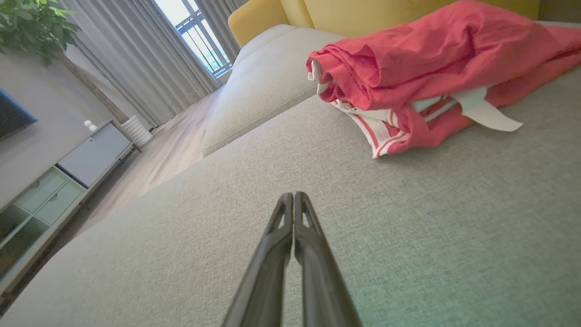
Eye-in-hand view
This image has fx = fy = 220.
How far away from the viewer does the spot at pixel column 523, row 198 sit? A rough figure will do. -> 12 cm.
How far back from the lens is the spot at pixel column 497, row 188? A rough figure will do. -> 13 cm.
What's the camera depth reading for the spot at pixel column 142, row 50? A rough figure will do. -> 306 cm.
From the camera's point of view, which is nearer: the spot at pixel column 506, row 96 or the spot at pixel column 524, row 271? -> The spot at pixel column 524, row 271.
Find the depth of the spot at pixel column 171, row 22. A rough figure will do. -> 294 cm.
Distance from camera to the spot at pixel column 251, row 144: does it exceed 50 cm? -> Nope.
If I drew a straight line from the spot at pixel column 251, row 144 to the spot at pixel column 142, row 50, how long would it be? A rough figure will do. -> 383 cm.
